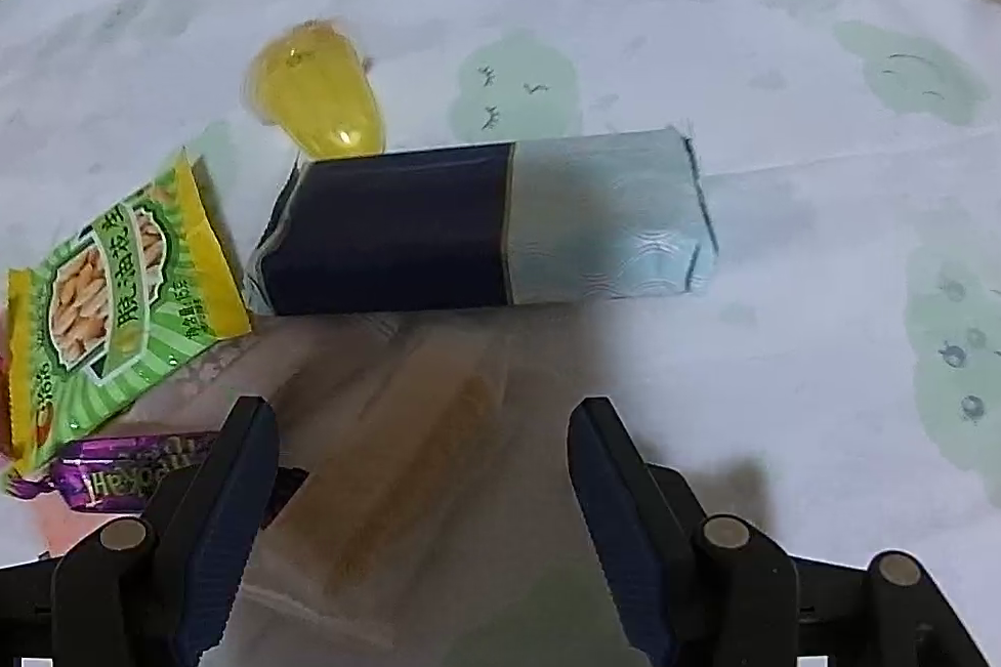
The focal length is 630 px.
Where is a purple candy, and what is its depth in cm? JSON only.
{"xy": [128, 470], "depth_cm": 12.7}
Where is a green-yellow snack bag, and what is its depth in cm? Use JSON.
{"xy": [118, 301], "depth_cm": 17.2}
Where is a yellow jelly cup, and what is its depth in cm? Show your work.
Position in the image: (323, 96)
Edges: (261, 118), (368, 79)
Apparent span = √((368 - 261)² + (118 - 79)²) = 114 px
Actual span ≈ 3.9 cm
Distance = focal length · actual span / apparent span = 630 · 3.9 / 114 = 21.6 cm
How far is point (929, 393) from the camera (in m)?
0.109
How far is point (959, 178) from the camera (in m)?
0.139
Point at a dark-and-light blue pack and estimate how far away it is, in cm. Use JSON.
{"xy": [487, 230], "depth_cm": 14.3}
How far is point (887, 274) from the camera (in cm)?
13.1
